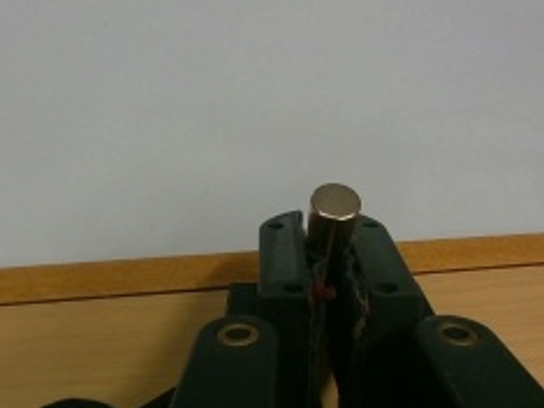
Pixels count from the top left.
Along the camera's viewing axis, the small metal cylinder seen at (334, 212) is 8.3 centimeters out.
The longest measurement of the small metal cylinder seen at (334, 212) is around 1.2 centimeters.
